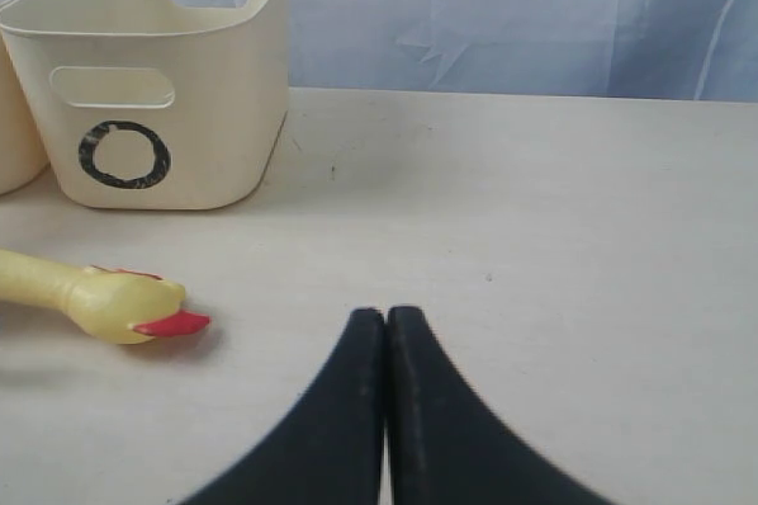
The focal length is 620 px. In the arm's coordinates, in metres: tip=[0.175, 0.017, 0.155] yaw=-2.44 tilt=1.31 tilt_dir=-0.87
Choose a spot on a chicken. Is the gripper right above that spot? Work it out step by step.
Chicken: pixel (124, 307)
Spot straight below the gripper: below the picture
Offset right in the picture ≈ -0.137 m
Offset up in the picture ≈ 0.166 m
Picture right, in the arm's axes = (cos(yaw), sin(yaw)) = (cos(-2.44), sin(-2.44)) = (-0.764, -0.645)
Picture up, in the arm's axes = (-sin(yaw), cos(yaw)) = (0.645, -0.764)
Move = offset right × picture right + offset up × picture up = -0.137 × (-0.764, -0.645) + 0.166 × (0.645, -0.764) = (0.212, -0.038) m
Target = tip + move = (0.175, 0.017) + (0.212, -0.038) = (0.387, -0.021) m
Length of the move = √(0.212² + (-0.038)²) = 0.215 m
Lined up (within 0.02 m)? 0.215 ≥ 0.02, so no
